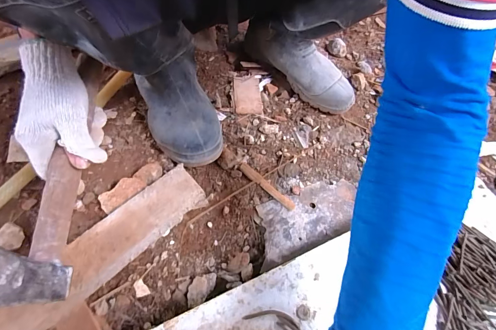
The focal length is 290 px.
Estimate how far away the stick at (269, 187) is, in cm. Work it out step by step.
Edge pixels: (239, 164), (294, 208)
Physical span ≈ 10.4 cm
Span in the image = sqrt((294 - 239)^2 + (208 - 164)^2) = 70 px
Distance = focal length * physical span / span in the image = 290 * 10.4 / 70 = 43.1 cm
